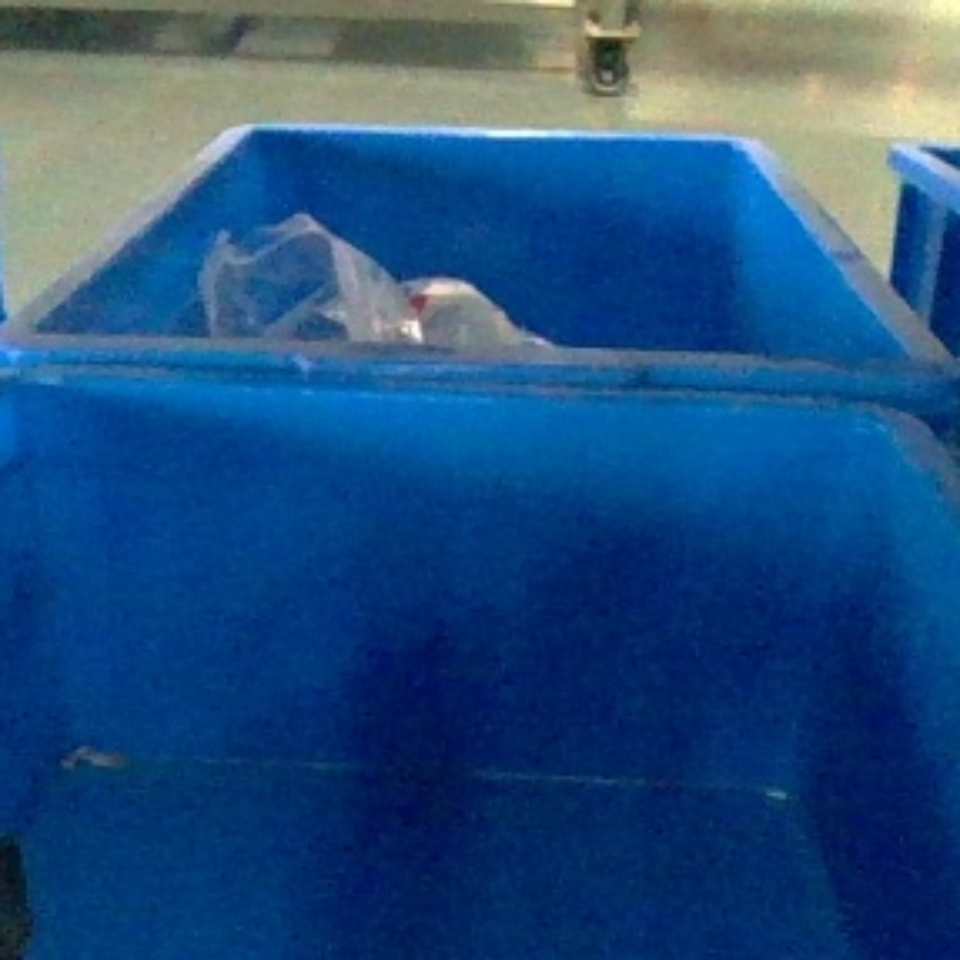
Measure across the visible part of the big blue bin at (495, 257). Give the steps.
Physical size ~ 34.8 cm
Edges: (114, 237), (882, 279)
Apparent size = sqrt((882 - 114)**2 + (279 - 237)**2) = 769 px
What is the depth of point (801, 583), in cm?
47.5
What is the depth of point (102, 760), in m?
0.523
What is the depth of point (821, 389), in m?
0.467
